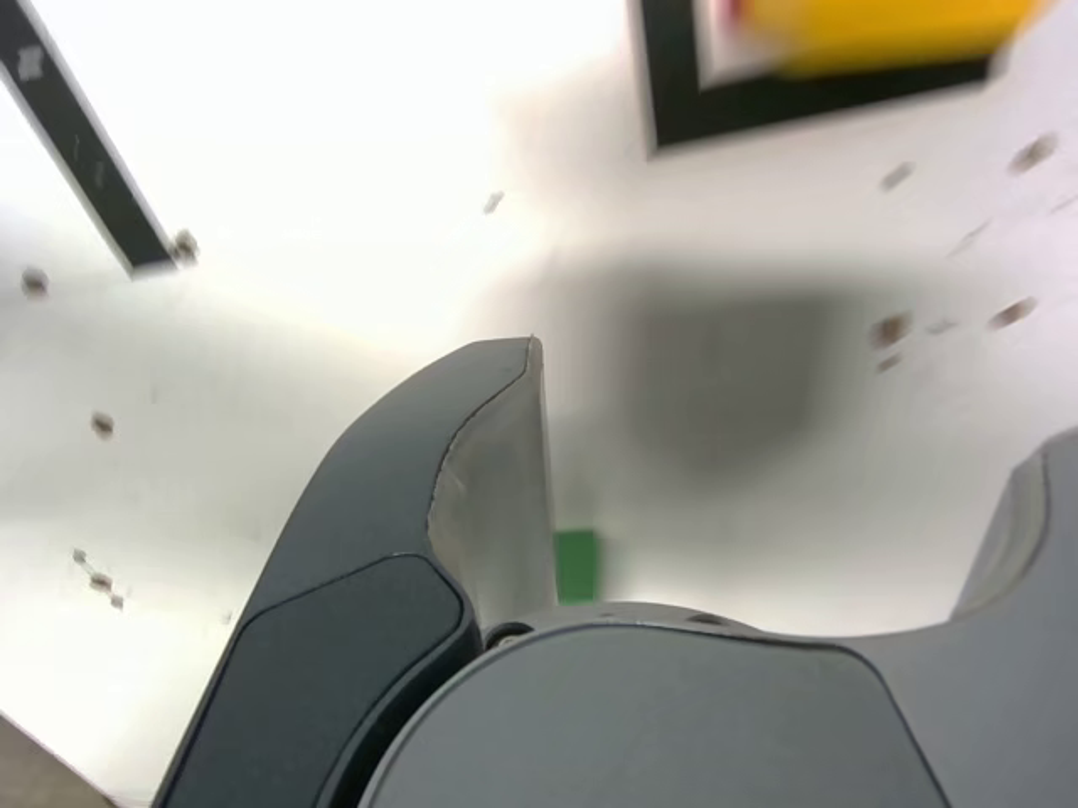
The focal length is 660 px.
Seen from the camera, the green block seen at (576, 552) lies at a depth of 30.7 cm.
